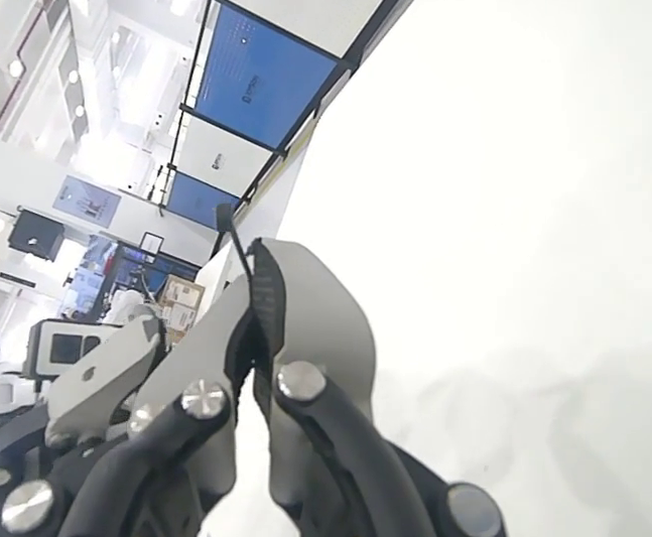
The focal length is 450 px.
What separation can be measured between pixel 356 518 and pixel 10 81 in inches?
214.96

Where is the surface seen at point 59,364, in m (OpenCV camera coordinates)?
(-0.154, 0.055, 0.244)

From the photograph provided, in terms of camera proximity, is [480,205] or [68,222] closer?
[480,205]

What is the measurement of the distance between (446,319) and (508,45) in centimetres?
17.1

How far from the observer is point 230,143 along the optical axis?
3061 mm

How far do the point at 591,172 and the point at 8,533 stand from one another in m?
0.215

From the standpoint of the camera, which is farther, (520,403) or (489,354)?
(489,354)

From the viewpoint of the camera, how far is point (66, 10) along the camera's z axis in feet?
14.382

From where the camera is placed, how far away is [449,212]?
10.80 inches

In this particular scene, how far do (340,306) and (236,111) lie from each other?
9.624ft

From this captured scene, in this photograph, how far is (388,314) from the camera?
29.8 cm

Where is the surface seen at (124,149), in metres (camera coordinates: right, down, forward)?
(-2.284, -1.333, 4.857)

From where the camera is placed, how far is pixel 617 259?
167mm

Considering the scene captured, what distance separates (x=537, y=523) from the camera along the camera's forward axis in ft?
0.513

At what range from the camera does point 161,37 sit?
15.528ft

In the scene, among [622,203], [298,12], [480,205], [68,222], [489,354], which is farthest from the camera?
[68,222]

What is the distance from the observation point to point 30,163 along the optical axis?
3200mm
